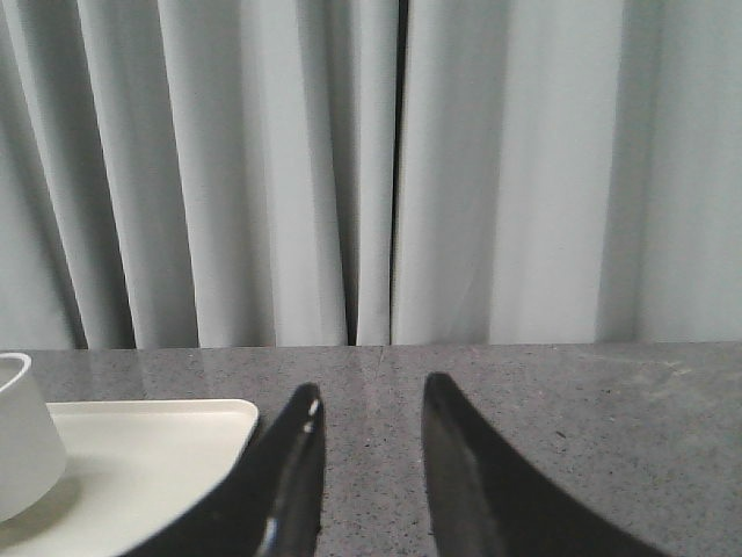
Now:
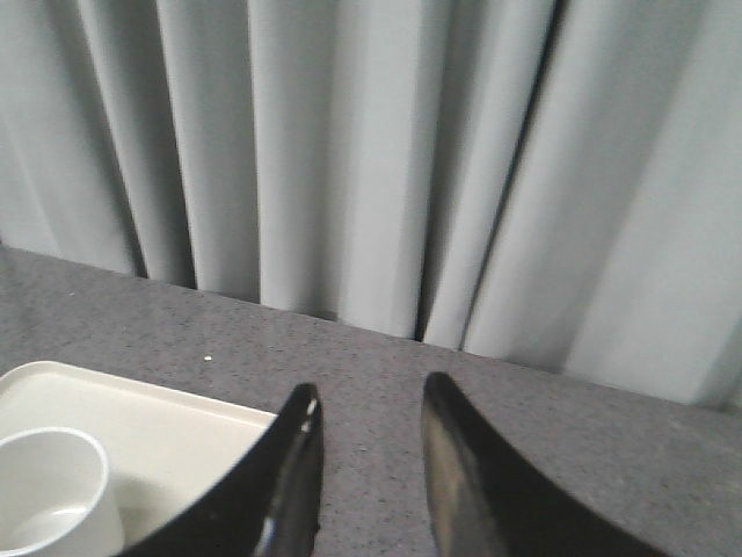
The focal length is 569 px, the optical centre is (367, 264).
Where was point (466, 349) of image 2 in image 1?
[395, 342]
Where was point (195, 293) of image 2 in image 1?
[134, 351]
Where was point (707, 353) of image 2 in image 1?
[588, 287]
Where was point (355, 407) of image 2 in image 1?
hidden
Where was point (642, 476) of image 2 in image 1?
[560, 387]
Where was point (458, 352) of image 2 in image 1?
[389, 346]
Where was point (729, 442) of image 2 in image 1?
[630, 357]
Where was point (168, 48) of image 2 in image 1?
[97, 118]
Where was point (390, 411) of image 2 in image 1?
[329, 387]
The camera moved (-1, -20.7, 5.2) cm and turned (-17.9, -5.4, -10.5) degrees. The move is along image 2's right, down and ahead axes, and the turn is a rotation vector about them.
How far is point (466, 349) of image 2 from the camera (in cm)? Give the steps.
Same point in image 1: (395, 342)
Lens distortion: small
With the camera's turn undone = (395, 342) rotated by (17.9, 5.4, 10.5) degrees = (451, 172)
Shift in y = 172 - 349 = -177 px
Pixels from centre = 172 - 264 = -92 px
Depth = (focal length × move down - pixels from centre × move ahead) / shift = (569 × (-20.7) - (-92) × 5.2) / (-177) = (-11778.3 - (-478.4)) / (-177) = -11299.9 / (-177) = 63.8 cm
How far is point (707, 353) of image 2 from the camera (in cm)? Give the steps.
Same point in image 1: (588, 287)
Lens distortion: small
With the camera's turn undone = (588, 287) rotated by (17.9, 5.4, 10.5) degrees = (668, 152)
Shift in y = 152 - 353 = -201 px
Pixels from centre = 152 - 264 = -112 px
Depth = (focal length × move down - pixels from centre × move ahead) / shift = (569 × (-20.7) - (-112) × 5.2) / (-201) = (-11778.3 - (-582.4)) / (-201) = -11195.9 / (-201) = 55.7 cm
